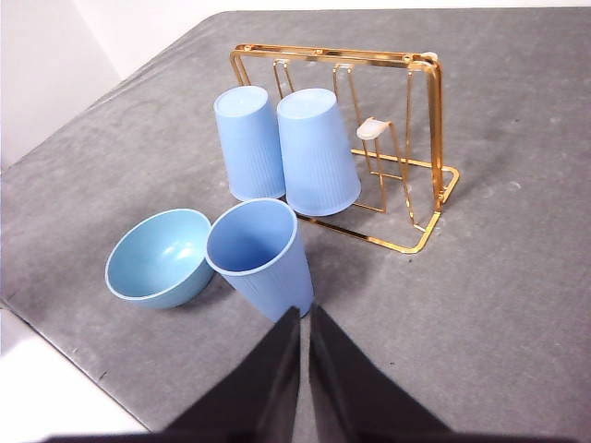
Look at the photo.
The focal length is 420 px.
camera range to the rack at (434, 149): 0.380 m
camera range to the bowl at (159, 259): 0.491 m
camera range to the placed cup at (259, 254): 0.408 m
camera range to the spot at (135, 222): 0.580 m
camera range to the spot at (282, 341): 0.098 m
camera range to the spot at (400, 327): 0.373 m
